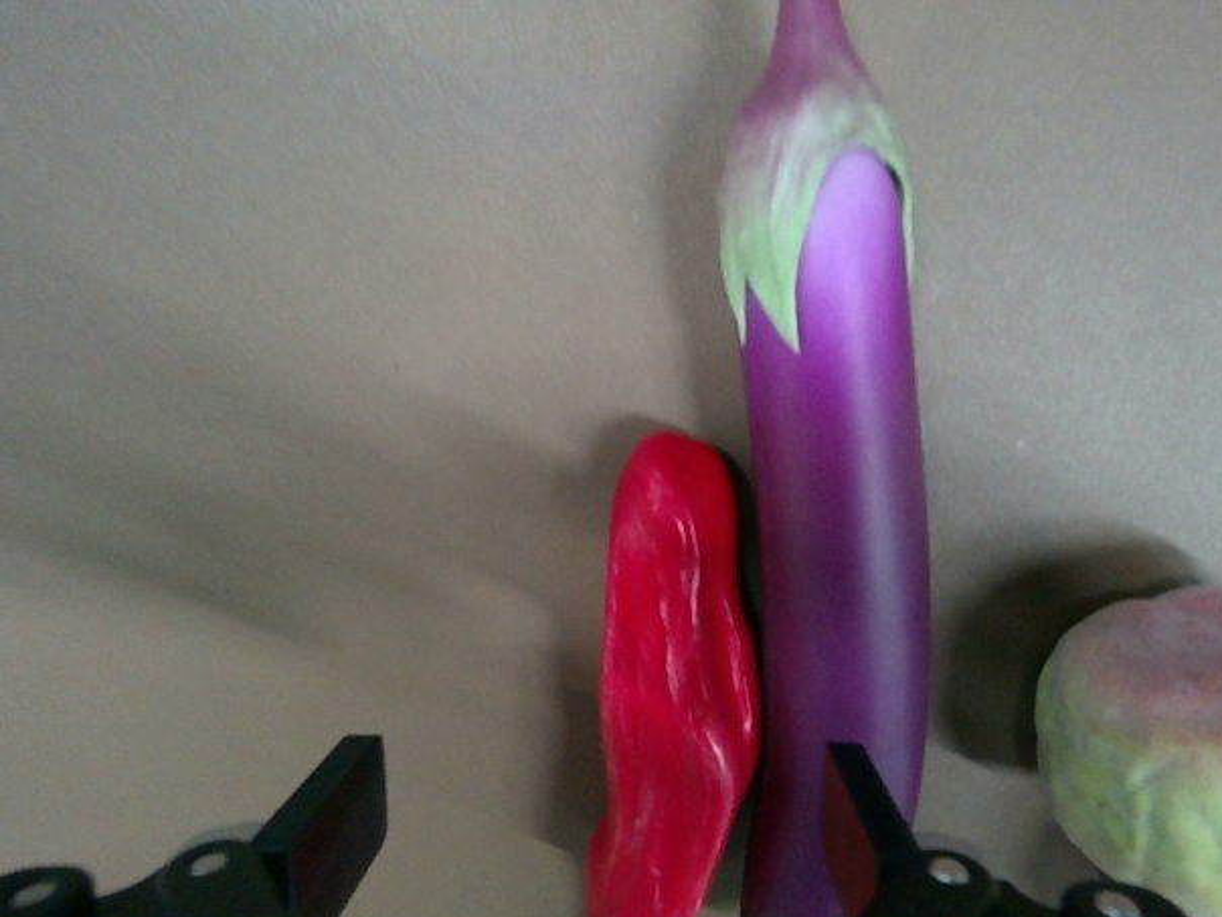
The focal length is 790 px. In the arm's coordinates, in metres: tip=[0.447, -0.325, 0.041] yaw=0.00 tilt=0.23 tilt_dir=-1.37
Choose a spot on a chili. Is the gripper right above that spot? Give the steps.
Chili: pixel (672, 711)
Where the gripper would land: (605, 739)
Gap right in the image ≈ 0.016 m
Gap up in the image ≈ 0.008 m
Image right, in the arm's axes = (cos(yaw), sin(yaw)) = (cos(0.00), sin(0.00)) = (1.000, 0.000)
Image up, in the arm's axes = (-sin(yaw), cos(yaw)) = (0.000, 1.000)
Move = gap right · image right + gap up · image up = 0.016 · (1.000, 0.000) + 0.008 · (0.000, 1.000) = (0.016, 0.008) m
New position = tip + move = (0.447, -0.325) + (0.016, 0.008) = (0.463, -0.317) m
Length of the move = √(0.016² + 0.008²) = 0.018 m
Lined up (within 0.02 m)? 0.018 < 0.02, so yes
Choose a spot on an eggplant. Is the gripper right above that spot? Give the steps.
Eggplant: pixel (838, 569)
Where the gripper would land: (605, 739)
Gap right in the image ≈ 0.050 m
Gap up in the image ≈ 0.043 m
Image right, in the arm's axes = (cos(yaw), sin(yaw)) = (cos(0.00), sin(0.00)) = (1.000, 0.000)
Image up, in the arm's axes = (-sin(yaw), cos(yaw)) = (0.000, 1.000)
Move = gap right · image right + gap up · image up = 0.050 · (1.000, 0.000) + 0.043 · (0.000, 1.000) = (0.050, 0.043) m
New position = tip + move = (0.447, -0.325) + (0.050, 0.043) = (0.497, -0.282) m
Length of the move = √(0.050² + 0.043²) = 0.066 m
Lined up (within 0.02 m)? 0.066 ≥ 0.02, so no
